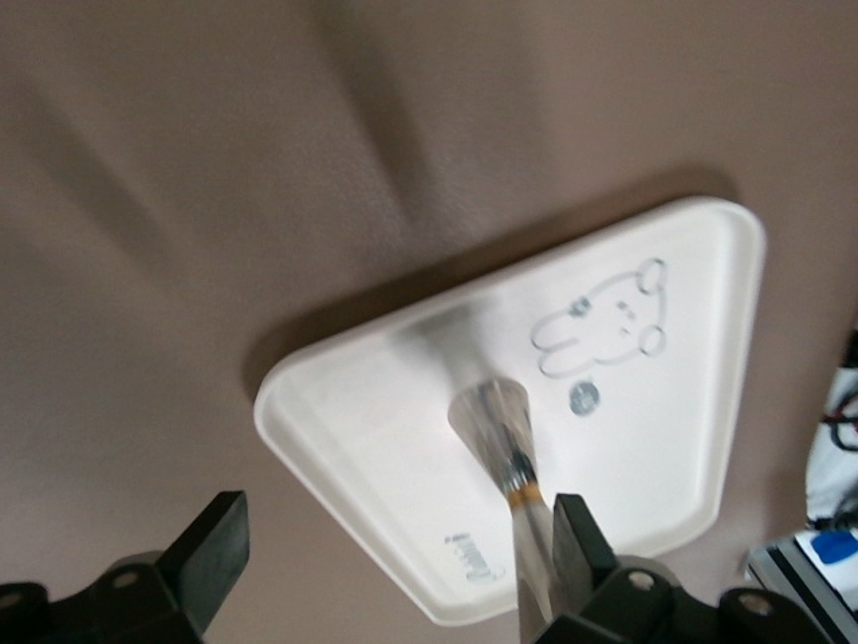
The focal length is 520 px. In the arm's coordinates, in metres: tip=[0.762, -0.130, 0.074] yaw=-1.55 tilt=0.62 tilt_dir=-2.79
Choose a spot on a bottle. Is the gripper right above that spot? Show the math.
Bottle: at (503, 430)
Going straight down, the gripper lands at: (367, 368)
Gap right in the picture: about 0.055 m
Gap up in the picture: about -0.030 m
Picture right, in the arm's axes = (cos(yaw), sin(yaw)) = (cos(-1.55), sin(-1.55)) = (0.021, -1.000)
Picture up, in the arm's axes = (-sin(yaw), cos(yaw)) = (1.000, 0.021)
Move = gap right * picture right + gap up * picture up = 0.055 * (0.021, -1.000) + (-0.030) * (1.000, 0.021) = (-0.029, -0.056) m
New position = tip + move = (0.762, -0.130) + (-0.029, -0.056) = (0.733, -0.186) m
Distance to move = sqrt((-0.029)^2 + (-0.056)^2) = 0.063 m
Lined up (within 0.02 m)? 0.063 >= 0.02, so no
